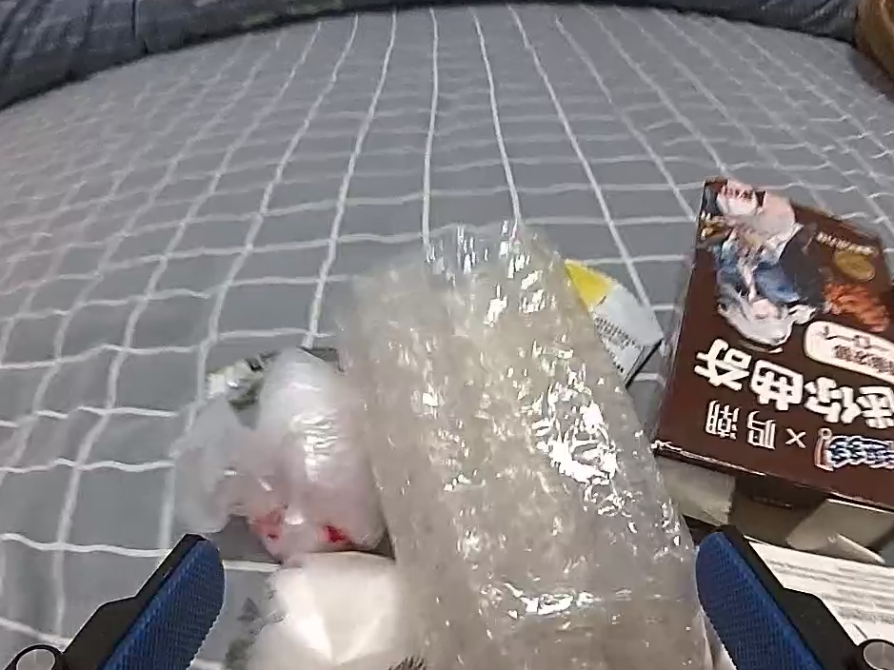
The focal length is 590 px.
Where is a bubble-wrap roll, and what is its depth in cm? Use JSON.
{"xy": [529, 510], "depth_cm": 12.1}
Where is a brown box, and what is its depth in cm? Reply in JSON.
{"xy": [788, 389], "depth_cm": 16.1}
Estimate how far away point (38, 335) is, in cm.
26.6
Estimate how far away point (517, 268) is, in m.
0.16
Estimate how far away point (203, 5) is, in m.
0.61
